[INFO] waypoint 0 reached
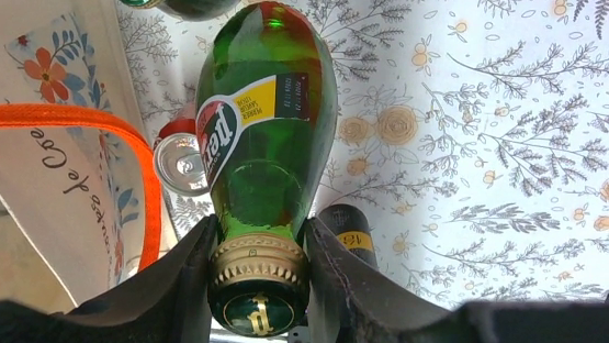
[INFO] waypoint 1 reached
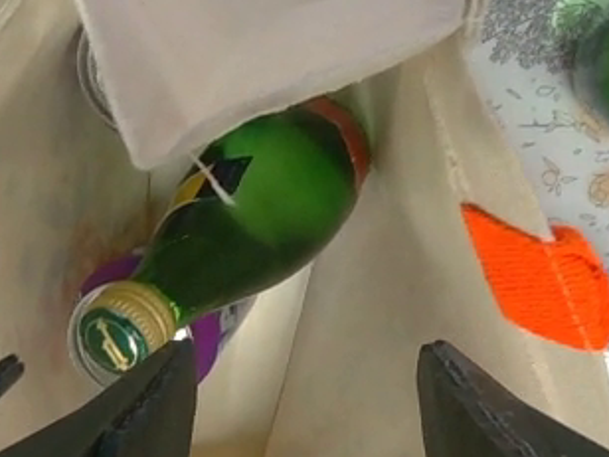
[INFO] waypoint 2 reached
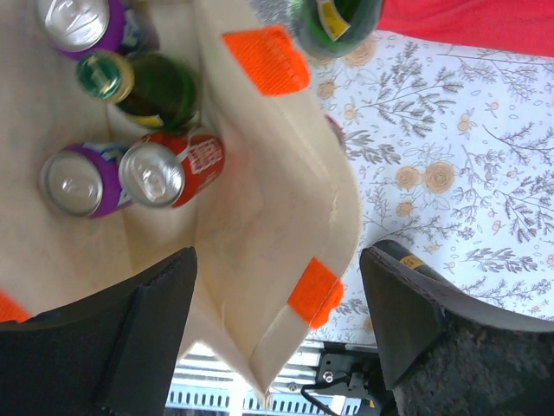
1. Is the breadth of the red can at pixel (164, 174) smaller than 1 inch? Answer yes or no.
No
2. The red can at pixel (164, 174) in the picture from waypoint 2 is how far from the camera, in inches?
10.7 inches
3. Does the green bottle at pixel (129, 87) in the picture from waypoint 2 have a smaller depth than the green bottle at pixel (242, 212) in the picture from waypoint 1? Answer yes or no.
Yes
